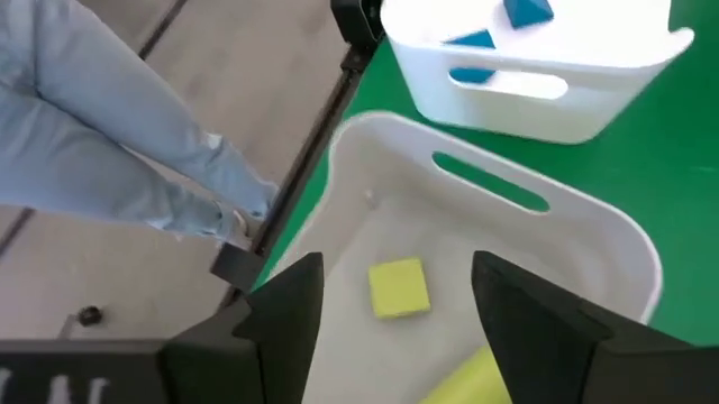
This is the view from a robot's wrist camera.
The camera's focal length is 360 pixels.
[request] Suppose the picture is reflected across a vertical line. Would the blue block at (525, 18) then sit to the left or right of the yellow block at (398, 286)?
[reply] left
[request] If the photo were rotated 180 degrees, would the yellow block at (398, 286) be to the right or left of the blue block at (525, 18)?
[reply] right
